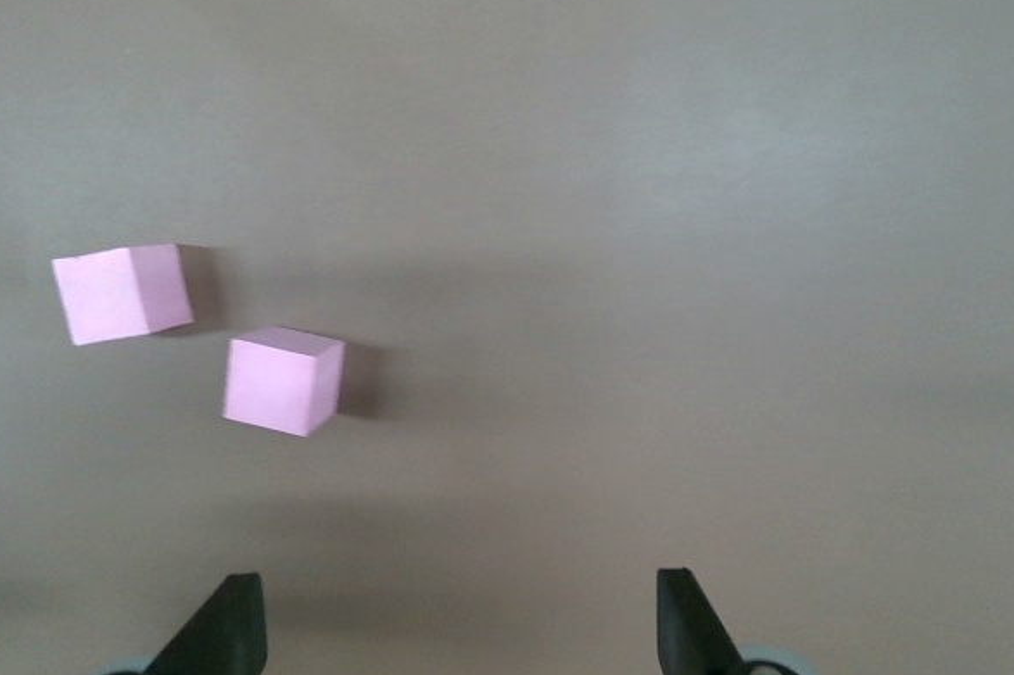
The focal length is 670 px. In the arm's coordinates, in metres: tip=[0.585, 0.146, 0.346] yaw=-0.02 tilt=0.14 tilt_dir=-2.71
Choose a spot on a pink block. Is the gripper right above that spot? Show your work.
Pink block: pixel (282, 372)
Spot straight below the gripper: (544, 334)
Offset right in the picture ≈ -0.181 m
Offset up in the picture ≈ -0.017 m
Picture right, in the arm's axes = (cos(yaw), sin(yaw)) = (cos(-0.02), sin(-0.02)) = (1.000, -0.020)
Picture up, in the arm's axes = (-sin(yaw), cos(yaw)) = (0.020, 1.000)
Move = offset right · picture right + offset up · picture up = -0.181 · (1.000, -0.020) + (-0.017) · (0.020, 1.000) = (-0.181, -0.013) m
Goal = tip + move = (0.585, 0.146) + (-0.181, -0.013) = (0.404, 0.133) m
Distance to move = √((-0.181)² + (-0.013)²) = 0.181 m
Lined up (within 0.02 m)? 0.181 ≥ 0.02, so no
